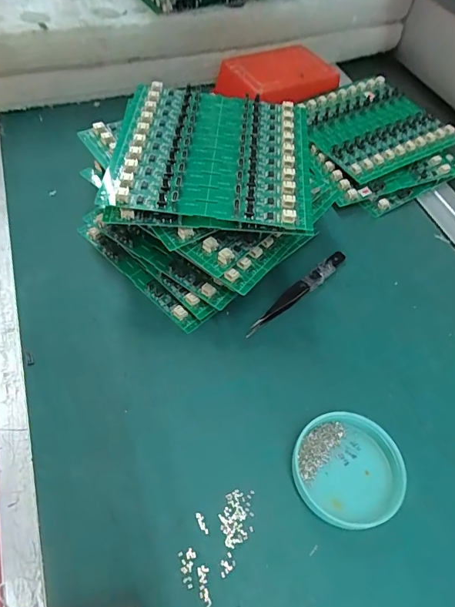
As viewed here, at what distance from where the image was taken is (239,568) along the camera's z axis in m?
0.229

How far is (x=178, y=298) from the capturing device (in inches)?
12.58

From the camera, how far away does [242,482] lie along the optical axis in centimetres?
25.4

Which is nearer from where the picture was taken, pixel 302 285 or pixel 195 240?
pixel 195 240

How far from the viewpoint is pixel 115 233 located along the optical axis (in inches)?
13.15

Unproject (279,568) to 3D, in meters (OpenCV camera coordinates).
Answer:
(0.028, 0.142, 0.231)

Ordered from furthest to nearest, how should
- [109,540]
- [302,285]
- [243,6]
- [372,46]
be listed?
[372,46] > [243,6] > [302,285] > [109,540]

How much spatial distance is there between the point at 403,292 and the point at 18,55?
441mm

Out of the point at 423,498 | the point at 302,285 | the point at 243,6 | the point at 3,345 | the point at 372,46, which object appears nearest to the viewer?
the point at 423,498

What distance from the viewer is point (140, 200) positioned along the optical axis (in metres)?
0.269

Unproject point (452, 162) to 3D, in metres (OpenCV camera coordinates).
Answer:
(0.233, -0.146, 0.447)

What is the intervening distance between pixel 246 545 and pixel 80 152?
0.998ft

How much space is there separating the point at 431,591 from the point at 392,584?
2.1 centimetres

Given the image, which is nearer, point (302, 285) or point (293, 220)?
point (293, 220)

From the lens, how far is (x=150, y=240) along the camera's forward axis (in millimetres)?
330

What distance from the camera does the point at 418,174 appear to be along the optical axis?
0.423m

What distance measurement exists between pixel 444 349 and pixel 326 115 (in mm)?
276

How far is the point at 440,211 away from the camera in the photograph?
41.7cm

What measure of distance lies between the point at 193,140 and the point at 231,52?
26.5cm

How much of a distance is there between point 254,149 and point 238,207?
2.66 inches

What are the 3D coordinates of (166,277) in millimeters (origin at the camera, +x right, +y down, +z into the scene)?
(-45, -19, 319)

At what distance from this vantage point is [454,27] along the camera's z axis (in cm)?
55.3
